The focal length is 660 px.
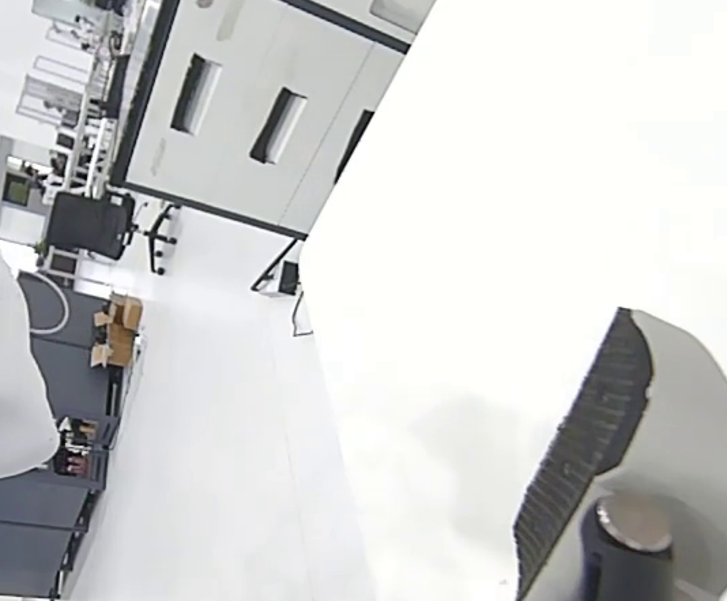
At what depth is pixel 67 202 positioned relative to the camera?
3808 millimetres

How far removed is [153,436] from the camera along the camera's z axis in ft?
11.831

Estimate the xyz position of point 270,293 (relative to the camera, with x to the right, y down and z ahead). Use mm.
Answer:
(-380, -26, 2554)

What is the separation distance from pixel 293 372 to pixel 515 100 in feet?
5.947

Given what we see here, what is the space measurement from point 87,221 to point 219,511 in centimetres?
217.8

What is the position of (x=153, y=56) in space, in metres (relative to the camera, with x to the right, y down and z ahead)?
(-0.286, -0.327, 0.868)

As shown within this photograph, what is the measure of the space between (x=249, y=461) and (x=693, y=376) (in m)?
2.412

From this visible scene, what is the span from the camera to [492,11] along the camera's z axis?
0.564 meters

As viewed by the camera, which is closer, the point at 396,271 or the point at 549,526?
the point at 549,526

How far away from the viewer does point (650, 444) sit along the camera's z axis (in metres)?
0.084

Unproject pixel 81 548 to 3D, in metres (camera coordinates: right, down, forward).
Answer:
(-2.029, 1.765, 4.408)

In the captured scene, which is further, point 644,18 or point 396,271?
point 396,271

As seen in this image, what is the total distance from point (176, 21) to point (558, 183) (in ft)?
2.020

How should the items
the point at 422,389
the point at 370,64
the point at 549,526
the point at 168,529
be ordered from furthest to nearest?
the point at 168,529, the point at 370,64, the point at 422,389, the point at 549,526

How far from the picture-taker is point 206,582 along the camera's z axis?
2.472 metres

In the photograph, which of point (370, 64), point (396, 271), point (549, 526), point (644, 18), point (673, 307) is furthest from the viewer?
point (370, 64)

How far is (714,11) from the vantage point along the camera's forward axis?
370 millimetres

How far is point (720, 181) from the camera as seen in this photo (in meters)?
0.342

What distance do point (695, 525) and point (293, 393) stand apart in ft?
7.061

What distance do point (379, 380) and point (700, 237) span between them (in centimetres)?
30.1

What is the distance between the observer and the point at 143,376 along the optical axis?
13.742 ft

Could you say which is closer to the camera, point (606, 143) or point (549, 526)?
point (549, 526)

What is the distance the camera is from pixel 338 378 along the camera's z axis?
25.17 inches
